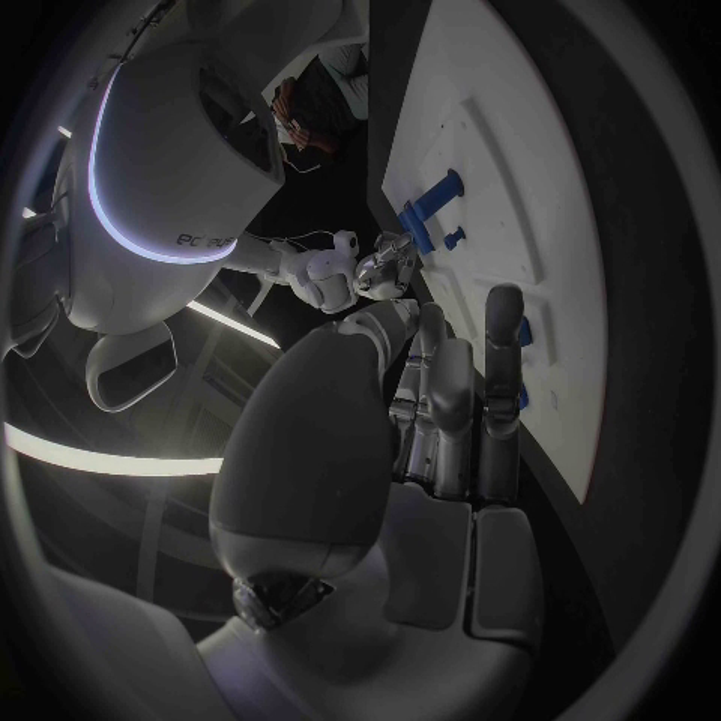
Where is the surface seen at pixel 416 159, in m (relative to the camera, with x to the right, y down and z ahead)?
(0.055, -0.165, 0.167)

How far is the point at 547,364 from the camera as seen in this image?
13.0 cm

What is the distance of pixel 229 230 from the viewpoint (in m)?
0.21

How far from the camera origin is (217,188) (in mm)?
140

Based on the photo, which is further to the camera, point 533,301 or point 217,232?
point 217,232

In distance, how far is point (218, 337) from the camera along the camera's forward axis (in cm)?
238.8

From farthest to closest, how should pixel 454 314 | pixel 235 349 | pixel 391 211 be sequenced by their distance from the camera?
pixel 235 349 → pixel 391 211 → pixel 454 314

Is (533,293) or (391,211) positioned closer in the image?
(533,293)

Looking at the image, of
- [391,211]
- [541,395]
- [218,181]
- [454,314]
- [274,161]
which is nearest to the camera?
[218,181]

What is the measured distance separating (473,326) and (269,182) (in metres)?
0.32

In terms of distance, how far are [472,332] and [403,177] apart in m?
0.20

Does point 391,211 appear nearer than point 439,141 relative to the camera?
No

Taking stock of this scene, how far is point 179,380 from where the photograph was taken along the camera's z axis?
73.83 inches

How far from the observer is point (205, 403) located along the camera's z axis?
207.0 cm

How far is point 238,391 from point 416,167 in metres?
3.17

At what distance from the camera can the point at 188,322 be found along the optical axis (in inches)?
84.17

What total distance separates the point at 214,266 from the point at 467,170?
1.015ft

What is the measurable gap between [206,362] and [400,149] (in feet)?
9.15

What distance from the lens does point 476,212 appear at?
125 millimetres

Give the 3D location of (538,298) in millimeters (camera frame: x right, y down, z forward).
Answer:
(125, -37, 112)

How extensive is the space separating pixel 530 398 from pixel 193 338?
3.17m

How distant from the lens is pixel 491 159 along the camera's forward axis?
0.08m

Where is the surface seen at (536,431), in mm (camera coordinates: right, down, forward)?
(236, 76, 214)
